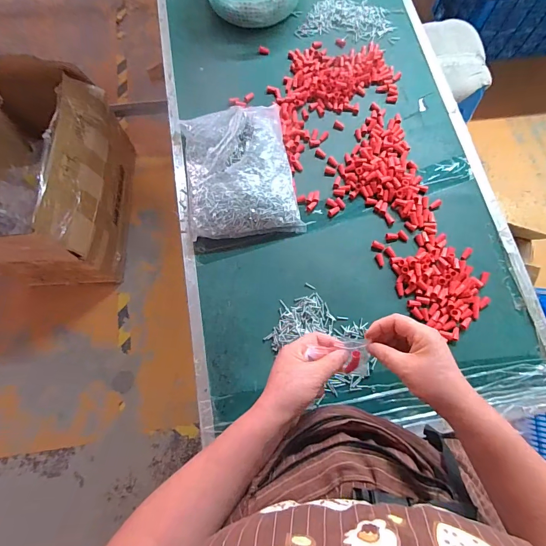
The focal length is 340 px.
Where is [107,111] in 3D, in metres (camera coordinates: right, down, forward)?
(-0.580, -0.572, 1.207)

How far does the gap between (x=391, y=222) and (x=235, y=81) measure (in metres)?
0.46

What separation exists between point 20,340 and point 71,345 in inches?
8.34

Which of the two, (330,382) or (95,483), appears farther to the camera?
(95,483)

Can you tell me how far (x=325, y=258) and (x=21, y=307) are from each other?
52.17 inches

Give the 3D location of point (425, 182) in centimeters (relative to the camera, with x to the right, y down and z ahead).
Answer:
(30.3, -18.1, 66.2)

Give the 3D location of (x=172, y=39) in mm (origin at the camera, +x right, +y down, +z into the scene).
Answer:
(-231, -540, 779)

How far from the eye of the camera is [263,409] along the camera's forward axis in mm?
378

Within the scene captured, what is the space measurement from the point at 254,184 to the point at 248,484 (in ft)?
1.48

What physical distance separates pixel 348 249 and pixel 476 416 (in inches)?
13.88

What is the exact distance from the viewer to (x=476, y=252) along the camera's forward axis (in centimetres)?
61.9

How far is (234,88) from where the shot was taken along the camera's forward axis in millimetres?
733

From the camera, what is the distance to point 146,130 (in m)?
1.63

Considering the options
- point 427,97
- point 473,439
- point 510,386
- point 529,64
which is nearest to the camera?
point 473,439

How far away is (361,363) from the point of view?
0.57 m

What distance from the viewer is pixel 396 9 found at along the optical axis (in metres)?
0.80

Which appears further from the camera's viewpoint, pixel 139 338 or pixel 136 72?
pixel 136 72

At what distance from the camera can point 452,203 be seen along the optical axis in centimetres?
64.6

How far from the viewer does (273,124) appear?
0.65 meters

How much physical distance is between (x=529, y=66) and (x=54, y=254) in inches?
102.35

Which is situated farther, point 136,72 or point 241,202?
point 136,72

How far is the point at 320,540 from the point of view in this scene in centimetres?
22.2

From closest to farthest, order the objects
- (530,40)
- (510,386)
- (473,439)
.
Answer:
1. (473,439)
2. (510,386)
3. (530,40)
